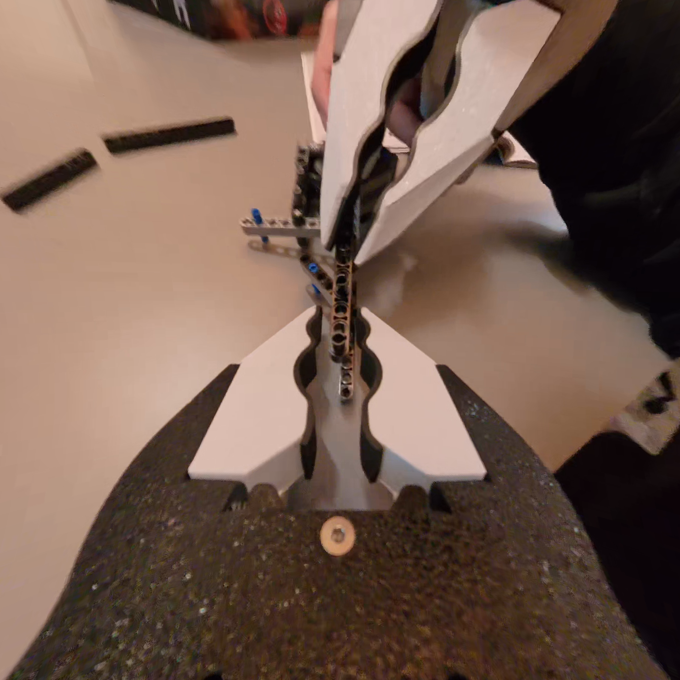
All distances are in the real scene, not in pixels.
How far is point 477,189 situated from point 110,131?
0.948ft

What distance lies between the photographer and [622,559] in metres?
0.15

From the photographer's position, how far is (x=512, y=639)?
0.04 m

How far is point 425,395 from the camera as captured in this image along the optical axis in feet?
0.28

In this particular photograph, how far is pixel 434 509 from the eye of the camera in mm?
64

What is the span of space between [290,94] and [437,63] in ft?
0.59

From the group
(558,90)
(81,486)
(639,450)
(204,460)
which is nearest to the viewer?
(204,460)

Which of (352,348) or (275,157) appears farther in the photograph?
(275,157)

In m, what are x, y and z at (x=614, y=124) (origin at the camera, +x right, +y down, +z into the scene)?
(0.155, -0.122, 0.161)

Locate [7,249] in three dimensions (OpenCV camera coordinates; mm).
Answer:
(-176, -48, 151)

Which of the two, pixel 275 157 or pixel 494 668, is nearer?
pixel 494 668

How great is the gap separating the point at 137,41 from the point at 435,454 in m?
0.37

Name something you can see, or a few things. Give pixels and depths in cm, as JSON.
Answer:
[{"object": "long black beam", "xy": [342, 312], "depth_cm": 12.7}, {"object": "tan table", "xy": [110, 331], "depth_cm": 14.7}]

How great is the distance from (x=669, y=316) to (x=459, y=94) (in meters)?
0.25

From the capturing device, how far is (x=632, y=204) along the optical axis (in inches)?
7.02

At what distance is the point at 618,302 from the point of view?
0.790 feet

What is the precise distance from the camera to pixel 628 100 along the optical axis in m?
0.15

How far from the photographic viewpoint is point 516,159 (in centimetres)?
28.2
